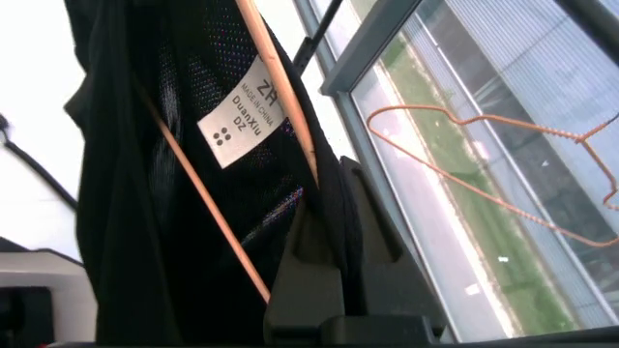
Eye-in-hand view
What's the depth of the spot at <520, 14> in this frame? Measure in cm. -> about 101.0 cm
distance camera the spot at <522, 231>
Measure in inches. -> about 41.4 in
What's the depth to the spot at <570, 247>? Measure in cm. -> about 94.9 cm
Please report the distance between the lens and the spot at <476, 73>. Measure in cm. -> about 114.5 cm
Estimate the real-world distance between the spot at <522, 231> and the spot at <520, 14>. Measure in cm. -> about 71.7 cm
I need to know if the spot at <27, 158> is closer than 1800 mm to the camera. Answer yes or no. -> yes
